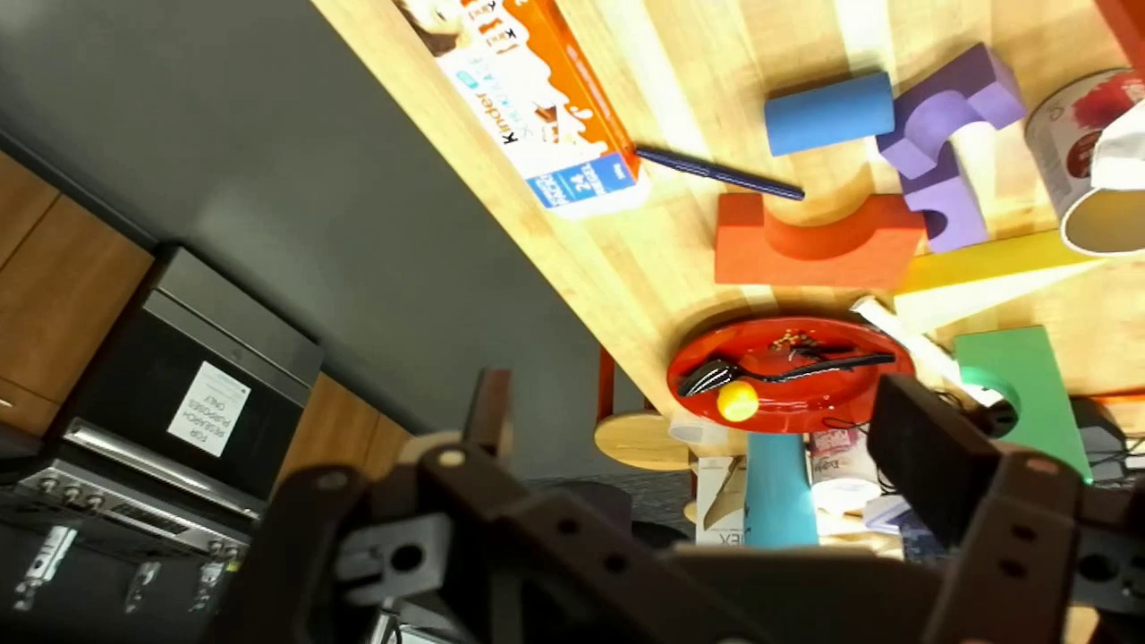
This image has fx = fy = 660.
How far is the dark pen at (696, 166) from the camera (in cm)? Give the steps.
Physical span: about 13.6 cm
Opposite edges: (635, 150), (804, 196)
Span in pixels = sqrt((804 - 635)^2 + (196 - 150)^2) = 175 px
Distance = focal length * physical span / span in pixels = 660 * 13.6 / 175 = 51.3 cm
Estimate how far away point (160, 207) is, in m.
2.283
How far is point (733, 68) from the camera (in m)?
0.438
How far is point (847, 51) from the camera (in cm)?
41.7
